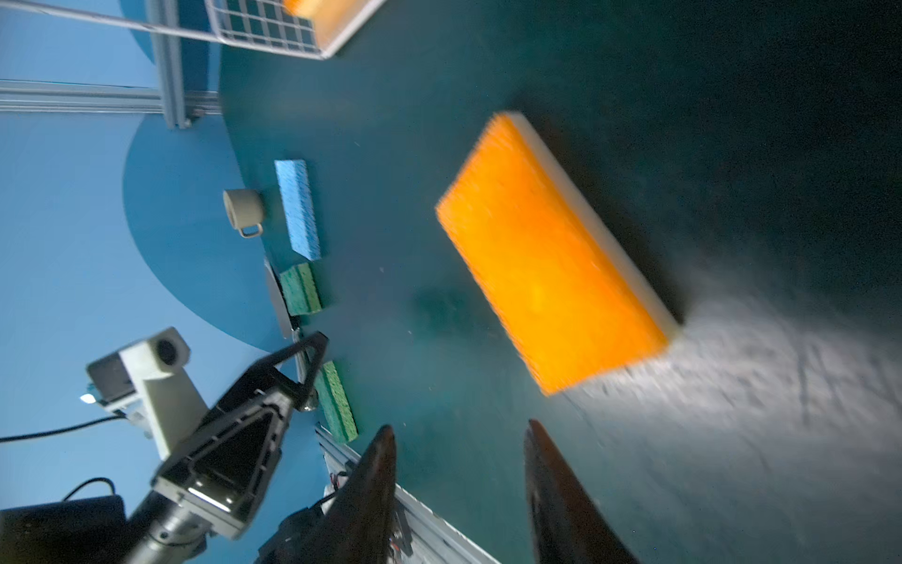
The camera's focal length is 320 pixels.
(1) Horizontal alignment with the blue sponge at pixel (289, 169) requires moving which way, left or right?
Solution: Horizontally, the blue sponge at pixel (289, 169) is offset from the gripper to the left.
(2) Relative to the gripper, how far over to the left or right is the green sponge at pixel (299, 288)?
Solution: In the left-right direction, the green sponge at pixel (299, 288) is displaced from the claw by 23.5 cm left.
(3) how far ahead of the gripper tips is the green sponge at pixel (299, 288) along its axis
Solution: The approach-axis offset between the TCP and the green sponge at pixel (299, 288) is 35.1 cm.
(4) Still short of the blue sponge at pixel (289, 169) after the jaws advance 70 cm straight ahead?
Solution: No.
